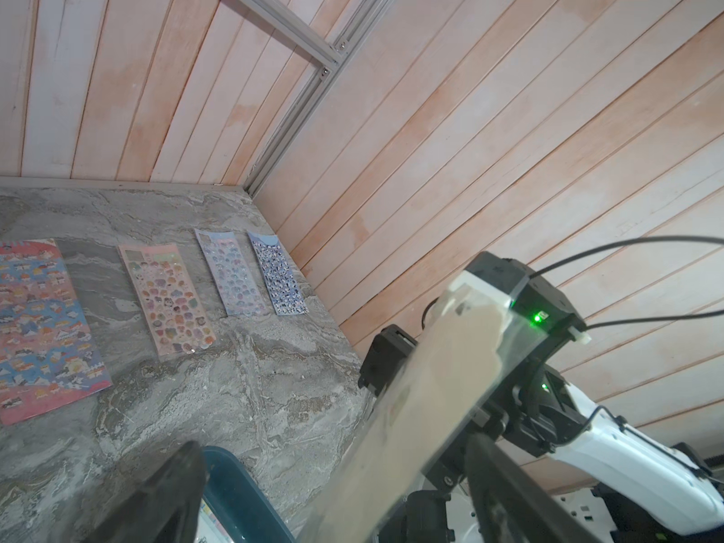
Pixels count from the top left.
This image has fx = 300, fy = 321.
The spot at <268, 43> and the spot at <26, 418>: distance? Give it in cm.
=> Around 64 cm.
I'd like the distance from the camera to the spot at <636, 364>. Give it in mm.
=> Around 606 mm.
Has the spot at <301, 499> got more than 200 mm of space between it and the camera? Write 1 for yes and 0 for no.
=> 1
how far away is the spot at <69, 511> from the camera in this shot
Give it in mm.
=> Around 273 mm.
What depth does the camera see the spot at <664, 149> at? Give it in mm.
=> Around 542 mm.
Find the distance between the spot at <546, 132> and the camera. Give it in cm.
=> Around 60 cm.
